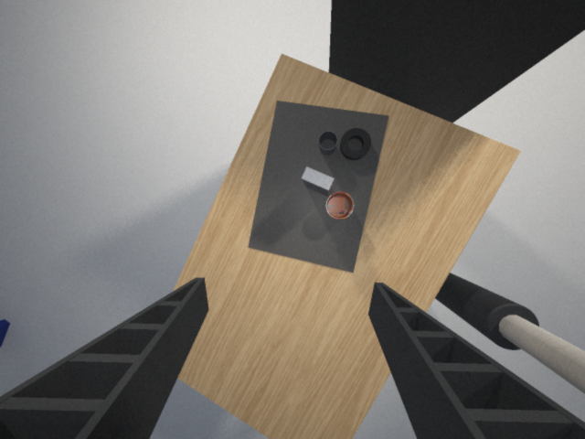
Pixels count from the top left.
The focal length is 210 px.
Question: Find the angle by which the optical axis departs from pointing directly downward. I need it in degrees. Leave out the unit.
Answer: 8

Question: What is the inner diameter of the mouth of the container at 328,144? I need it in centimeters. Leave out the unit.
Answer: 3.5

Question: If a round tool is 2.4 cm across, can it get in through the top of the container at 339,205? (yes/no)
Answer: yes

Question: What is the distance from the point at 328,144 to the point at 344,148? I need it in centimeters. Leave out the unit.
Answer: 3.8

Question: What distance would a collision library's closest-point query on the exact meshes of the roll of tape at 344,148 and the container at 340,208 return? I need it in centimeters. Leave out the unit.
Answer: 7.7

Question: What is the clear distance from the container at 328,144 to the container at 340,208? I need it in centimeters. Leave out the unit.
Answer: 8.6

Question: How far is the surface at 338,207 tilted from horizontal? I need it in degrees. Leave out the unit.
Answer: 0

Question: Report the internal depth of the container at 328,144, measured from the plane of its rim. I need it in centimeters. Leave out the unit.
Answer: 3.9

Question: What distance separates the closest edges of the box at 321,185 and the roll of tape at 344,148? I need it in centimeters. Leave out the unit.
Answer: 6.8

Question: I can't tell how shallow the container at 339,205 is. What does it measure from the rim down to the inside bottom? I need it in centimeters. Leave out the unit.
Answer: 4.5

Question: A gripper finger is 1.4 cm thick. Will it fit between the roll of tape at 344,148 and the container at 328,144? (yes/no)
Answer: no

